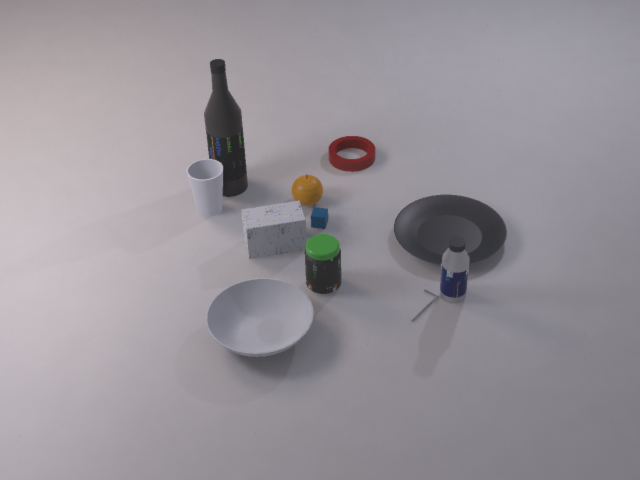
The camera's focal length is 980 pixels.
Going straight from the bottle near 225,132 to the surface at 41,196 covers 1.4 ft.
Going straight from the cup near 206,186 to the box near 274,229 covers 0.6 ft.
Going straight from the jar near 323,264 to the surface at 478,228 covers 1.2 ft.
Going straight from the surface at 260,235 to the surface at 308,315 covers 0.7 ft.
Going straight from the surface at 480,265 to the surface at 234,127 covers 1.8 ft.
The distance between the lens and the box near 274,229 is 6.2 ft.
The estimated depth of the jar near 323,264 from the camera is 5.8 ft.
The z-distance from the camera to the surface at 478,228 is 6.5 ft.
